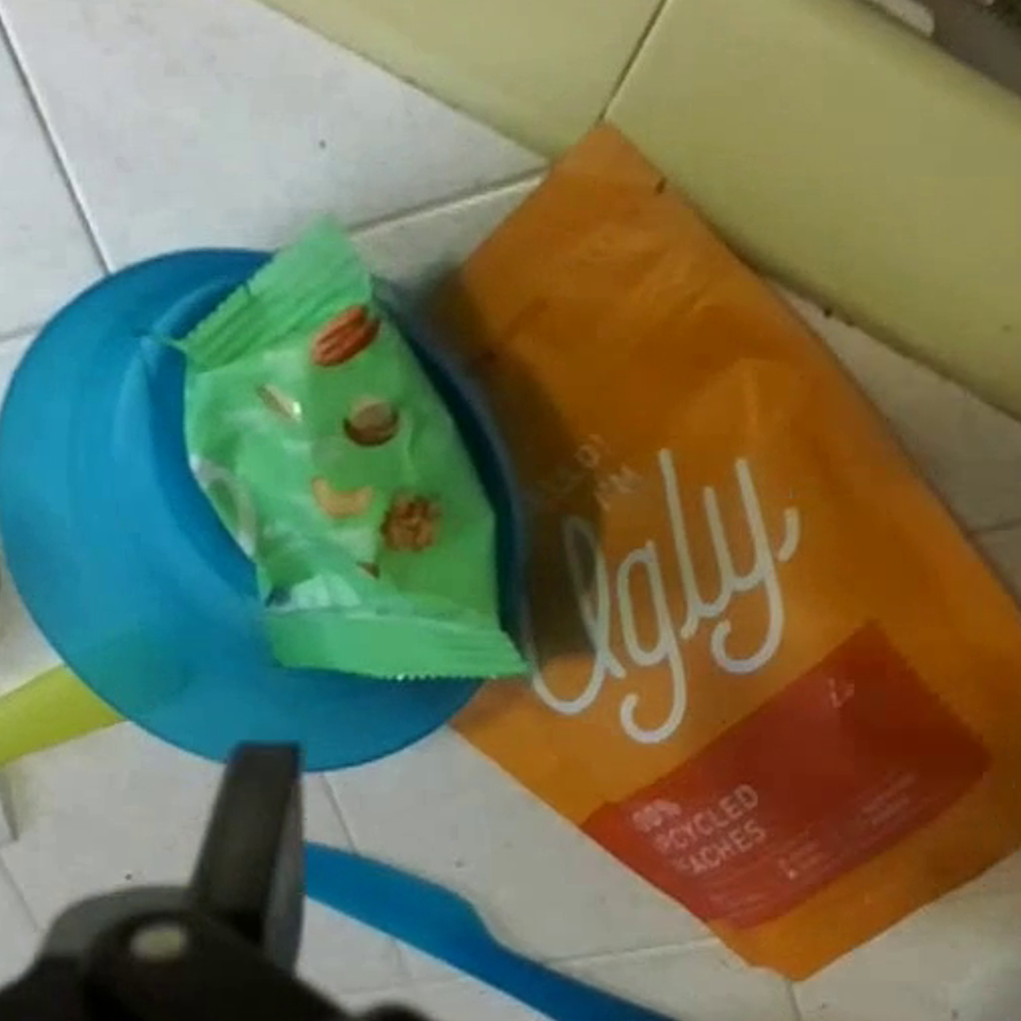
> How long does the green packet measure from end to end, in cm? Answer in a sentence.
Lengthwise, the green packet comes in at around 9.4 centimetres.
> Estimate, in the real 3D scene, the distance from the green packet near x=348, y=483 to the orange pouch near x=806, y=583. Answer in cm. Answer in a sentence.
The Euclidean distance from the green packet to the orange pouch measures 10.7 centimetres.
